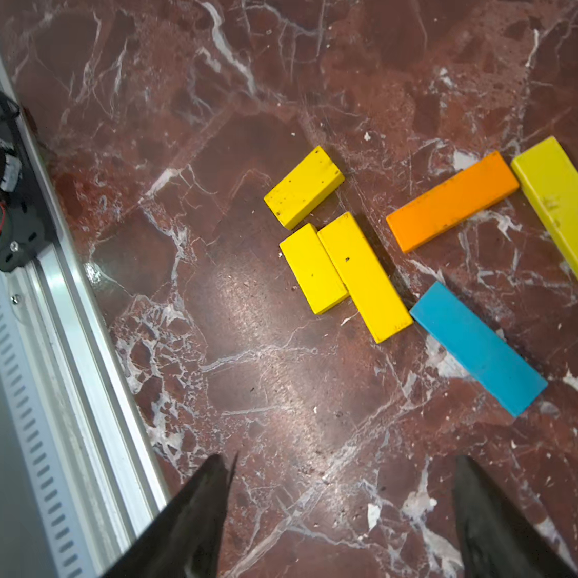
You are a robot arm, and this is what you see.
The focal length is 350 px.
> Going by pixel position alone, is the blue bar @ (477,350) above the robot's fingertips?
Yes.
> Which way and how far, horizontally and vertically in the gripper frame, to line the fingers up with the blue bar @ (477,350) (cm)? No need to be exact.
It's 9 cm right and 6 cm down in the gripper's frame.
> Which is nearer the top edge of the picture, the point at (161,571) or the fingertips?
The fingertips are nearer the top of the picture than the point at (161,571).
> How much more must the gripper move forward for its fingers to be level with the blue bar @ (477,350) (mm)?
Looks like 121 mm.
